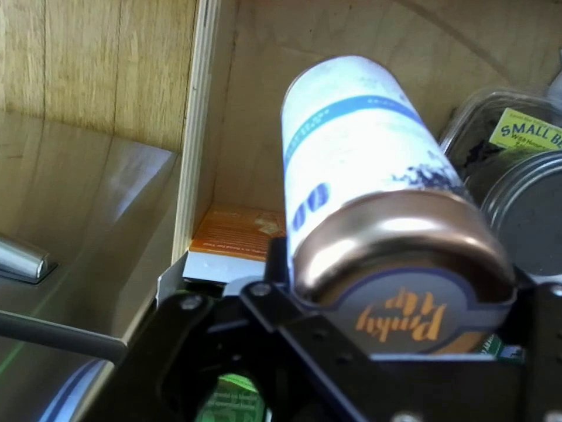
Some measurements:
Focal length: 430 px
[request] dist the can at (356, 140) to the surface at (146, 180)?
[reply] The can at (356, 140) and the surface at (146, 180) are 55.4cm apart.
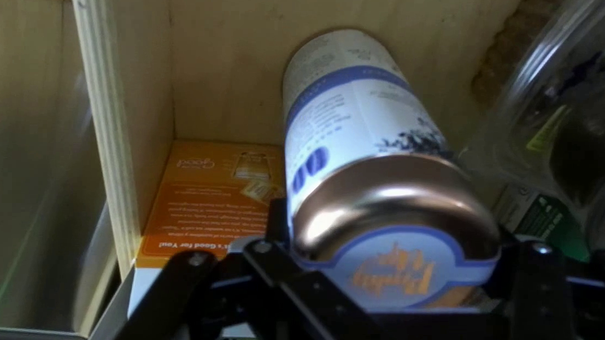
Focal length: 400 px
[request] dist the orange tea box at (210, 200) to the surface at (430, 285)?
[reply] The orange tea box at (210, 200) and the surface at (430, 285) are 11.9cm apart.
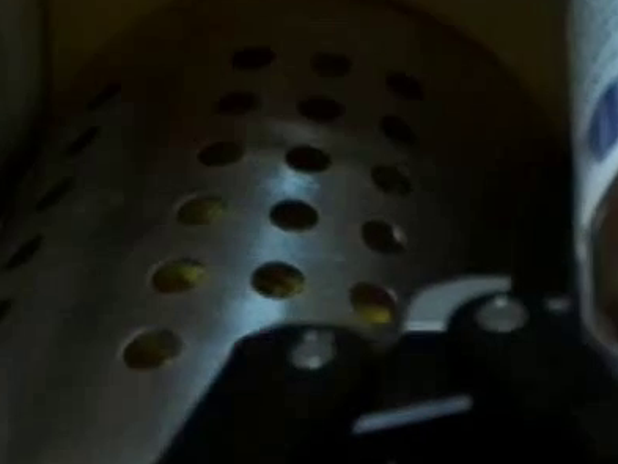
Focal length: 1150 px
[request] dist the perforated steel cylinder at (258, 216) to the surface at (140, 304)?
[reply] The perforated steel cylinder at (258, 216) and the surface at (140, 304) are 2.3cm apart.
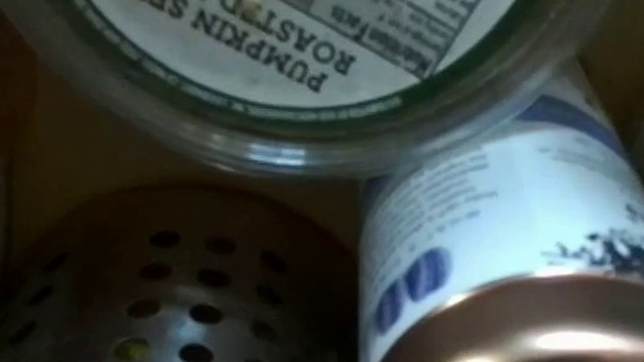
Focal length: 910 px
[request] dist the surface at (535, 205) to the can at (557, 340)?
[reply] The surface at (535, 205) and the can at (557, 340) are 3.2cm apart.
